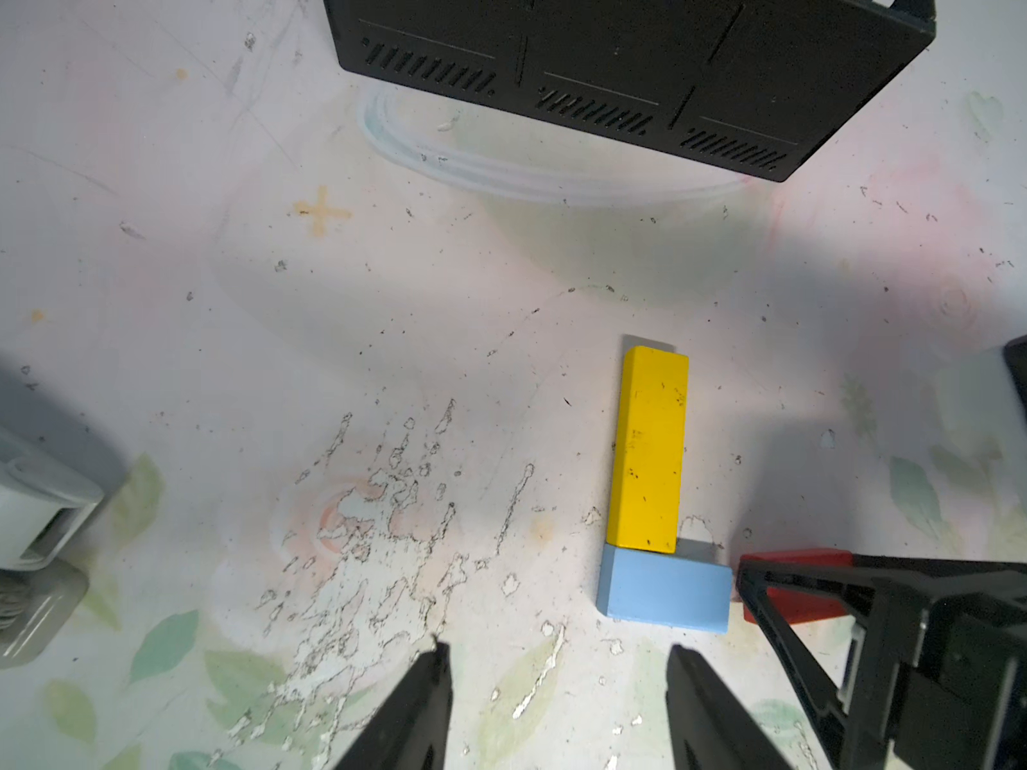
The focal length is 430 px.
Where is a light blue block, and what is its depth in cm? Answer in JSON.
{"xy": [662, 589], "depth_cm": 19.4}
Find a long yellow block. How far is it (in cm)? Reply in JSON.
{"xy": [645, 453], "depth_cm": 20.3}
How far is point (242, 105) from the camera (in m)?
0.20
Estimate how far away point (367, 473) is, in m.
0.19
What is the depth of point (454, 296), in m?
0.21
